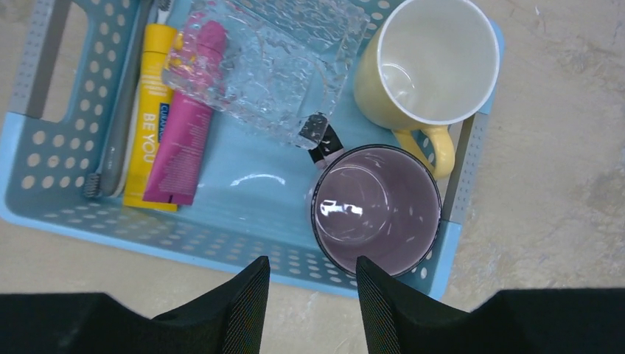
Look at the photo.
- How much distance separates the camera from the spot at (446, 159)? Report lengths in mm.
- ~208 millimeters
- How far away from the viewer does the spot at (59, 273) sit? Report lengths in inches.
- ~10.7 inches
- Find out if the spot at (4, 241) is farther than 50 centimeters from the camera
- no
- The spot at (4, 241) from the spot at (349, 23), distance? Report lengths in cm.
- ~33.1 centimeters
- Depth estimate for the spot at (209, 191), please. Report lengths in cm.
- ~28.1 centimeters
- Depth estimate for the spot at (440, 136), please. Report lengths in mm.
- ~207 millimeters
